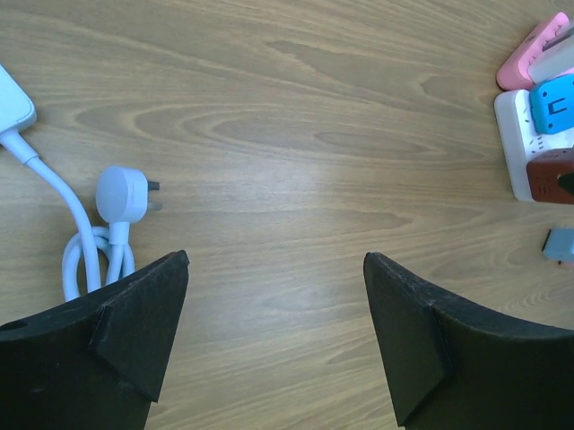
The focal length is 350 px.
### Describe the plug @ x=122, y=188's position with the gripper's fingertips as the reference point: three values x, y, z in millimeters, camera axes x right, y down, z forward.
(-94, -35, 59)

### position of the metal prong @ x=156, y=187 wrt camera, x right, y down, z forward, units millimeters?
(-95, -23, 249)

